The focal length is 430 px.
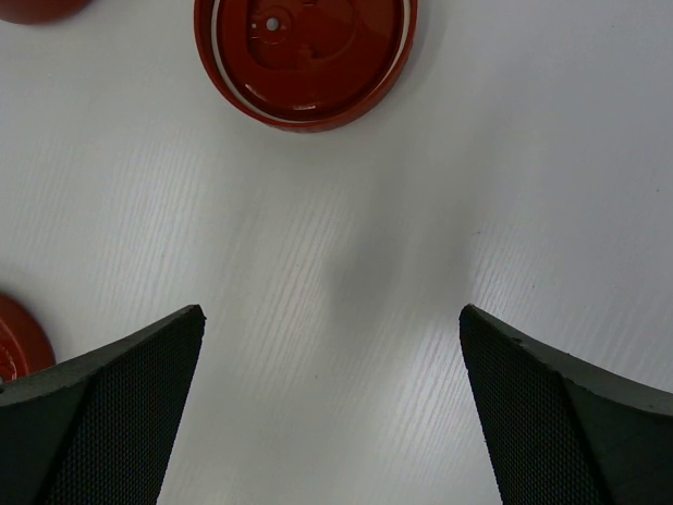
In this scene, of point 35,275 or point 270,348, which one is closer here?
point 270,348

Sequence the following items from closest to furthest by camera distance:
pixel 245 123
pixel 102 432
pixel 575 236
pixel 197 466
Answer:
pixel 102 432
pixel 575 236
pixel 245 123
pixel 197 466

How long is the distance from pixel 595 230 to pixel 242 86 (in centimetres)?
20.1

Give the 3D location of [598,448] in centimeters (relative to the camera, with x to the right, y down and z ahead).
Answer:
(4.4, 3.3, 7.1)

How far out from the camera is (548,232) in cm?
22.0

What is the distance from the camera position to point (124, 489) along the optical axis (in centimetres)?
9.5

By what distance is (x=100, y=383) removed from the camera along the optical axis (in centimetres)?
8.6

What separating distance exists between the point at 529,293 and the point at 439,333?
0.05 m

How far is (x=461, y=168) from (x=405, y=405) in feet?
0.44

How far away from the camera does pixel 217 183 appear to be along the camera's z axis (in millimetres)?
249

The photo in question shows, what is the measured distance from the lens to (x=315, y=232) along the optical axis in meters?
0.24

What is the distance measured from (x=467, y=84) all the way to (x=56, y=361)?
11.91 inches

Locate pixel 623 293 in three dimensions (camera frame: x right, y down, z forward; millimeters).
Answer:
(147, 21, 216)

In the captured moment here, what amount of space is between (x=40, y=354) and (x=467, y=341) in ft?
0.87

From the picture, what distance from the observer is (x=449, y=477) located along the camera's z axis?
23.7 centimetres

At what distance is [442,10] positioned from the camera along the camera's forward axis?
22.1 centimetres

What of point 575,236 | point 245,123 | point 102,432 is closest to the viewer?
point 102,432

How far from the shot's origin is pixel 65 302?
0.893 ft

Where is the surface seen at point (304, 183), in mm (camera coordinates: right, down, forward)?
(-18, -39, 240)

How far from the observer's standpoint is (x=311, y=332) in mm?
245

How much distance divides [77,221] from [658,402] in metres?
0.30

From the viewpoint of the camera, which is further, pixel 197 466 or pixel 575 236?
pixel 197 466

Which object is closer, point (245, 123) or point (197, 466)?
point (245, 123)
